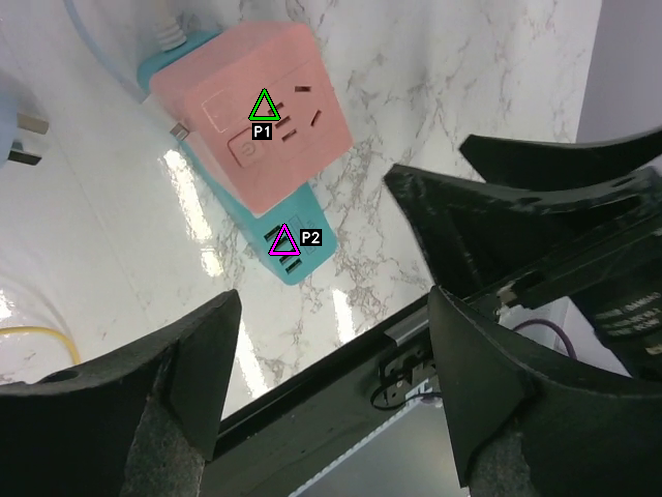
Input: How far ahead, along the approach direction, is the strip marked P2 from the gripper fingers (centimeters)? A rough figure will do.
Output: 10 centimeters
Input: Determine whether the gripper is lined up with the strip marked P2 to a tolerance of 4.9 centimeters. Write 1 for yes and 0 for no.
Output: 0
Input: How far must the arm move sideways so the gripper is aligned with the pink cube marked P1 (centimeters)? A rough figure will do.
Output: left by 3 centimeters
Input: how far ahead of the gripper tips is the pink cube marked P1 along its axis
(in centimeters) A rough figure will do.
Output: 7 centimeters
